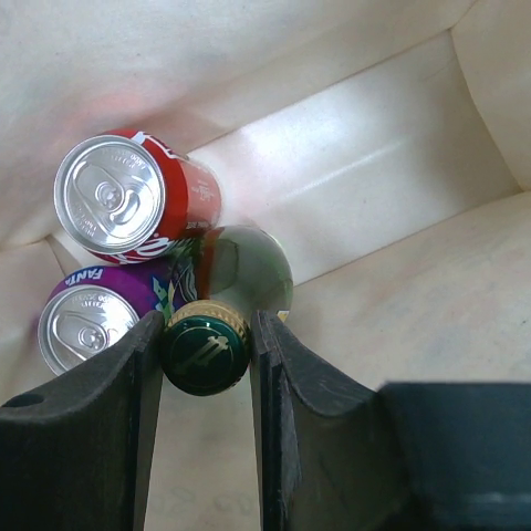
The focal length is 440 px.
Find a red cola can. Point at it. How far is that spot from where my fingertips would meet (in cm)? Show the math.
Where the fingertips would meet: pixel (210, 318), depth: about 14.9 cm
Red cola can: pixel (131, 198), depth: about 20.1 cm
Ahead = object depth - fingertip depth = 20.1 - 14.9 = 5.2 cm
Right of the fingertips: about -3.9 cm
Down from the fingertips: about -4.9 cm
Total distance = sqrt(ahead^2 + right^2 + down^2) = sqrt(5.2^2 + (-3.9)^2 + (-4.9)^2) = 8.1 cm
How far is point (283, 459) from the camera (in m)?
0.09
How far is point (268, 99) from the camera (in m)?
0.28
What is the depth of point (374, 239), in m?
0.30
